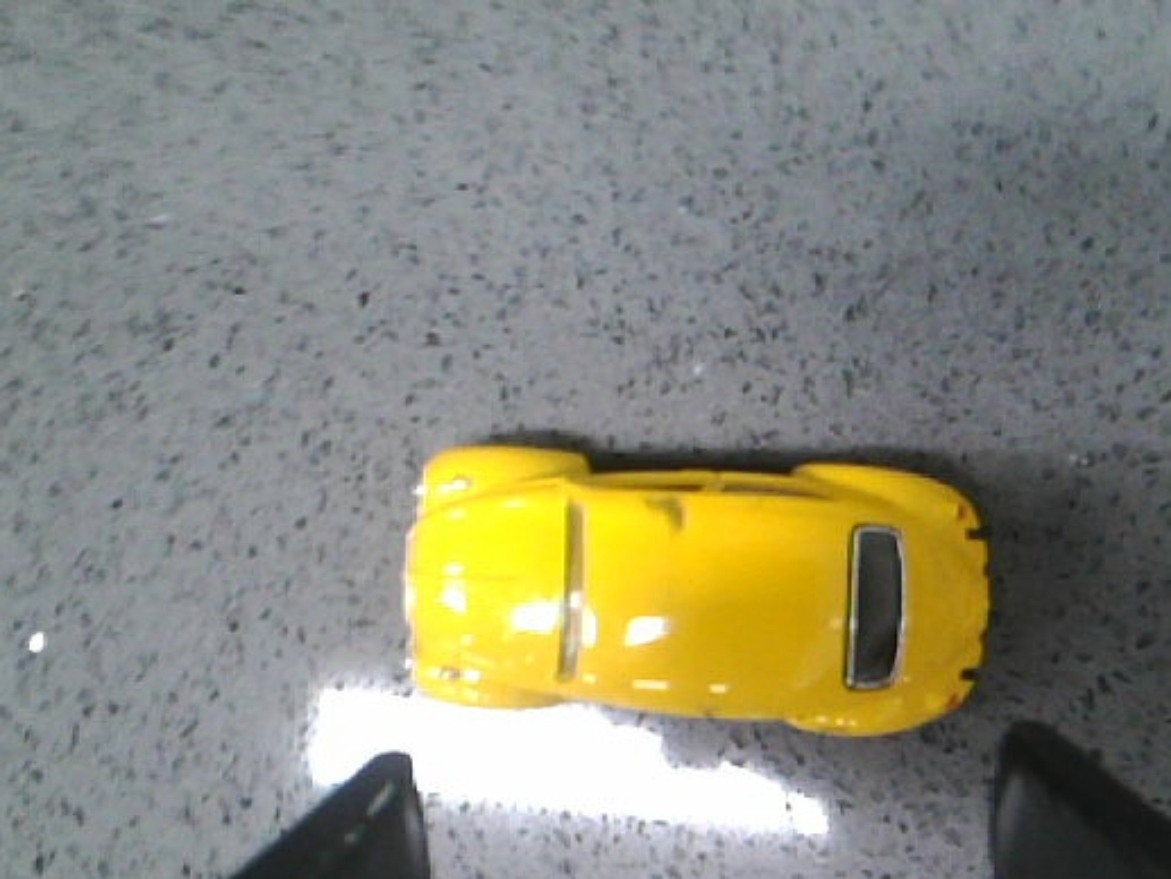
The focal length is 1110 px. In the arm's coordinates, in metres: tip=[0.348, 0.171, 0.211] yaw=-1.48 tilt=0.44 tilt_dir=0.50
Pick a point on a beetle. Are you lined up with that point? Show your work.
Beetle: at (696, 619)
Where the gripper would land: (803, 727)
Error right in the image ≈ -0.016 m
Error up in the image ≈ 0.019 m
Image right, in the arm's axes = (cos(yaw), sin(yaw)) = (cos(-1.48), sin(-1.48)) = (0.091, -0.996)
Image up, in the arm's axes = (-sin(yaw), cos(yaw)) = (0.996, 0.091)
Move = error right · image right + error up · image up = -0.016 · (0.091, -0.996) + 0.019 · (0.996, 0.091) = (0.017, 0.018) m
Goal = tip + move = (0.348, 0.171) + (0.017, 0.018) = (0.365, 0.189) m
Distance to move = √(0.017² + 0.018²) = 0.025 m
Lined up (within 0.02 m)? 0.025 ≥ 0.02, so no
